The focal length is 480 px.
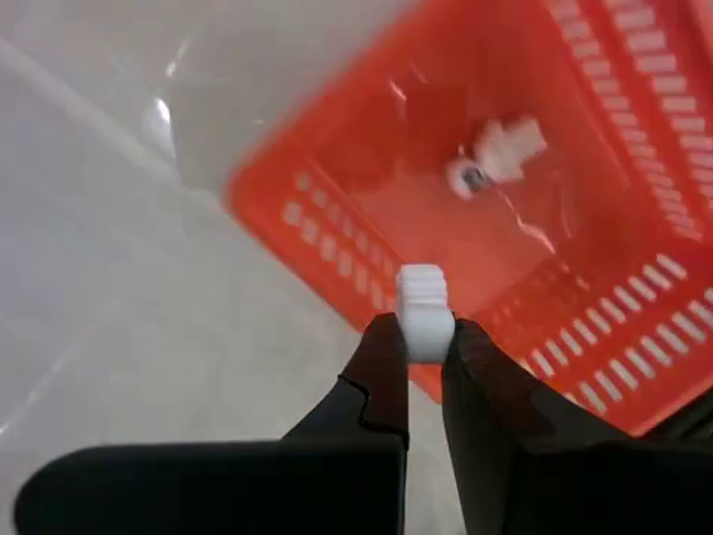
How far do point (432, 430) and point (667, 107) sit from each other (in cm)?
16.5

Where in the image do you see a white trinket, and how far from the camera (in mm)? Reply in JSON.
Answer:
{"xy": [499, 153], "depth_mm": 161}

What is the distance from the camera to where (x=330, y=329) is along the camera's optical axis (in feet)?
0.652

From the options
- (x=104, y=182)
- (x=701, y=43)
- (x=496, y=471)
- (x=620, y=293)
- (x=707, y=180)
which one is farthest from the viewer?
(x=620, y=293)

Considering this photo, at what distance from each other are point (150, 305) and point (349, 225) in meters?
0.082

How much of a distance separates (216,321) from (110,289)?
39 mm

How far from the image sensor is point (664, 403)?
0.519 ft

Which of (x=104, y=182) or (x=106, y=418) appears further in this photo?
(x=106, y=418)

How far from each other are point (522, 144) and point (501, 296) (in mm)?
65

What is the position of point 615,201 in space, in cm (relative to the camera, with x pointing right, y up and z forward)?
(10.2, 2.6, 18.4)

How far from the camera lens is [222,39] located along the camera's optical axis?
0.500 ft

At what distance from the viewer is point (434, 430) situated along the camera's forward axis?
23.0 cm

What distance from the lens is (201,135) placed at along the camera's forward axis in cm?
16.4

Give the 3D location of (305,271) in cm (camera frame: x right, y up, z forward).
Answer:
(-1.3, -0.1, 12.5)

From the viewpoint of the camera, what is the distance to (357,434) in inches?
2.40

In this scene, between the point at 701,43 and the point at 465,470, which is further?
the point at 701,43

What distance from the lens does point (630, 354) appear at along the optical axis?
6.94 inches

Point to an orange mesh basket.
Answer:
(618, 210)

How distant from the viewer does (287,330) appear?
0.197 meters
